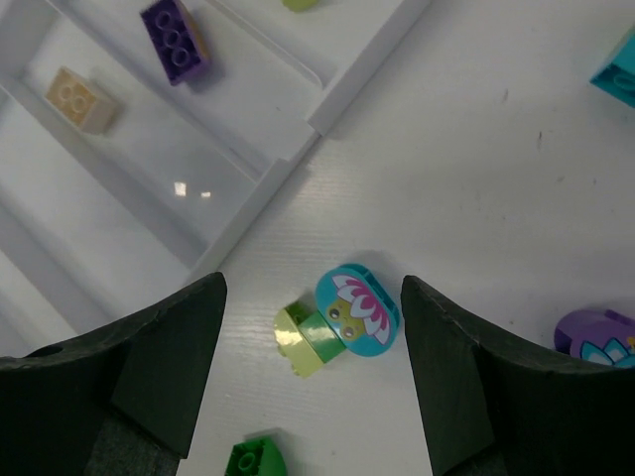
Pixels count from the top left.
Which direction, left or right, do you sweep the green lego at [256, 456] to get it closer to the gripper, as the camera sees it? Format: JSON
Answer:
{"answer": "right"}
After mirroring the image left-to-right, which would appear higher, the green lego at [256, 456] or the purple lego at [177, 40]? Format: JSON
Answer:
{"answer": "the purple lego"}
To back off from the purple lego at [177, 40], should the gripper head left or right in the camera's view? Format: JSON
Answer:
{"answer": "right"}
